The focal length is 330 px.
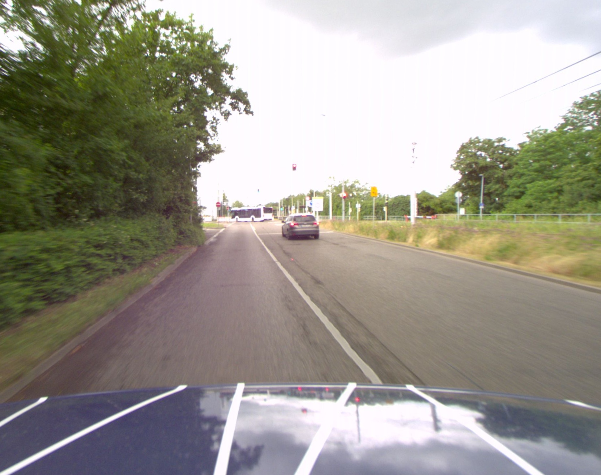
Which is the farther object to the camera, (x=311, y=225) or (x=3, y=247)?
(x=311, y=225)

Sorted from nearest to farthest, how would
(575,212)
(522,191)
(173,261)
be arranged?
(173,261) → (575,212) → (522,191)

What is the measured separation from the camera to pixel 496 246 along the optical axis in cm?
1029

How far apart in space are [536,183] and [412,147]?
54.2ft

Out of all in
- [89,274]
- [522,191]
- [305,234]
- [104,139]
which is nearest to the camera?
[89,274]

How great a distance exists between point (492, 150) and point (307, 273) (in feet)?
139

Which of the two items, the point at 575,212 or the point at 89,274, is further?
the point at 575,212

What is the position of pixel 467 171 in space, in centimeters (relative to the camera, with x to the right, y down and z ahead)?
(1963, -819, 4414)

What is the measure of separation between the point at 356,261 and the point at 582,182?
3679 centimetres

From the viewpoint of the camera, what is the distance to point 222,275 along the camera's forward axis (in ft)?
29.5

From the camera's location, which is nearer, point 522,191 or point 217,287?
point 217,287

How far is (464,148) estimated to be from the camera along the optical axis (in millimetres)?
45881

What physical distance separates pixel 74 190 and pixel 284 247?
1092 centimetres

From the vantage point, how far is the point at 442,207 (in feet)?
221

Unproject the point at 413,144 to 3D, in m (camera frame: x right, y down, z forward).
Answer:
(9.29, -8.05, 30.26)

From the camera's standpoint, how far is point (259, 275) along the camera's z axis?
8.99 meters

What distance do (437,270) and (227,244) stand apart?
36.5 feet

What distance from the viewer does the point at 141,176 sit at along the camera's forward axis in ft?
28.8

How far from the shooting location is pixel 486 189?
1808 inches

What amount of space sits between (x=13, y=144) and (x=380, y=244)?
48.1 feet

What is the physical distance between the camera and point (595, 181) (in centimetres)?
3694

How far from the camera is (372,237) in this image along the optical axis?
19833 millimetres

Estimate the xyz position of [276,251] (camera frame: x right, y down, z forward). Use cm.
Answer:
(-115, 61, 1421)
